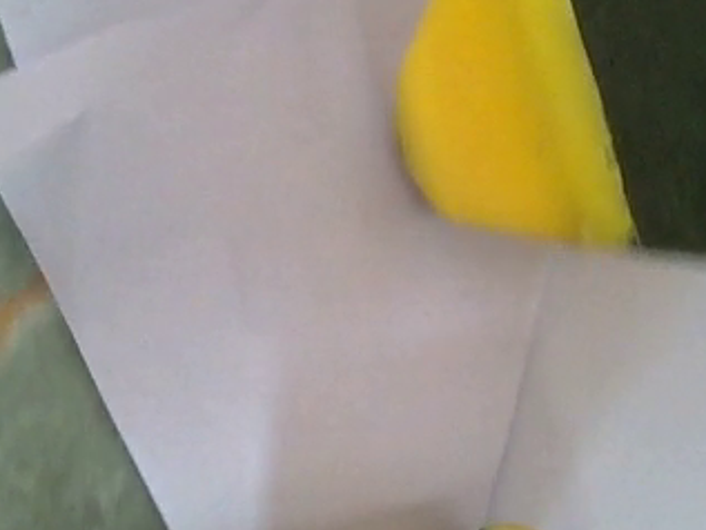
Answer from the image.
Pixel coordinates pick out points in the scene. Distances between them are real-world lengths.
Operator: How far is the spot at pixel [288, 56] to the spot at pixel [279, 484]? Use a full sentence.
Robot: The actual distance between the spot at pixel [288, 56] and the spot at pixel [279, 484] is close to 5.2 cm.
Operator: distance from camera to the spot at pixel [101, 524]? Use a full sentence.
Robot: The image puts the spot at pixel [101, 524] at a depth of 9.3 cm.
Operator: What depth would a depth sensor at the camera report for the spot at pixel [226, 50]? Use a full sentence.
Robot: In this image, the depth of the spot at pixel [226, 50] is roughly 11.0 cm.
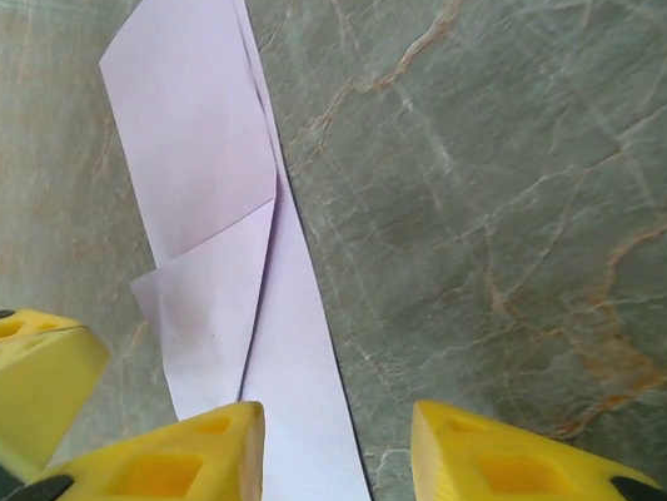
Operator: How far is the spot at pixel [36, 217] to the spot at pixel [89, 309]? Use a full sentence.
Robot: The actual distance between the spot at pixel [36, 217] and the spot at pixel [89, 309] is close to 13.3 cm.
Operator: distance from camera to the spot at pixel [203, 90]? Use a full sentence.
Robot: The image puts the spot at pixel [203, 90] at a depth of 16.7 cm.
Operator: What depth would a depth sensor at the camera report for the spot at pixel [36, 217]? Use a full sentence.
Robot: In this image, the depth of the spot at pixel [36, 217] is roughly 38.8 cm.
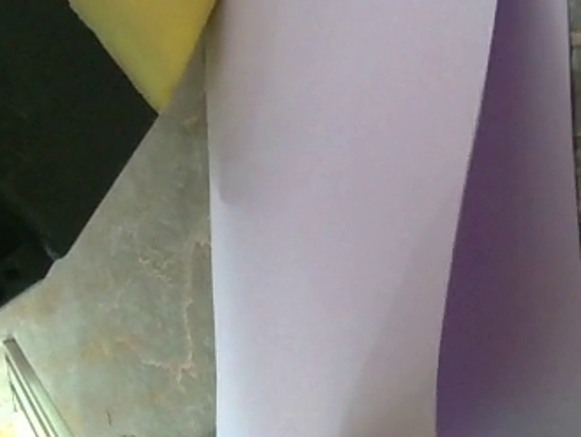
Operator: How far is the spot at pixel [277, 67] to the spot at pixel [578, 265]? Use a full sentence.
Robot: The actual distance between the spot at pixel [277, 67] and the spot at pixel [578, 265] is close to 7.2 cm.
Operator: distance from camera to the spot at pixel [330, 39]? Use a full sentence.
Robot: The image puts the spot at pixel [330, 39] at a depth of 11.4 cm.
Operator: What depth would a depth sensor at the camera report for the spot at pixel [578, 321]? Use a full sentence.
Robot: In this image, the depth of the spot at pixel [578, 321] is roughly 7.9 cm.
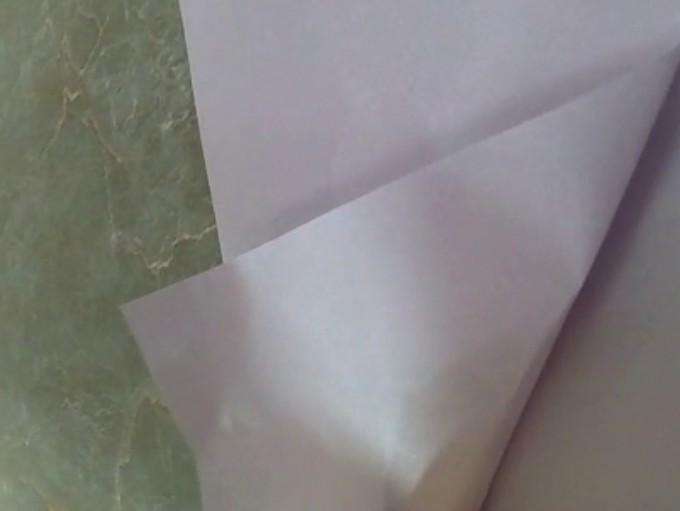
Operator: How far is the spot at pixel [507, 238] to the spot at pixel [280, 240]? Use a full sentence.
Robot: The actual distance between the spot at pixel [507, 238] and the spot at pixel [280, 240] is close to 4.4 cm.
Operator: distance from camera to the spot at pixel [341, 391]? Use a full sentence.
Robot: The image puts the spot at pixel [341, 391] at a depth of 9.9 cm.
Operator: What depth would a depth sensor at the camera report for the spot at pixel [50, 374]? Use a full sentence.
Robot: In this image, the depth of the spot at pixel [50, 374] is roughly 21.8 cm.
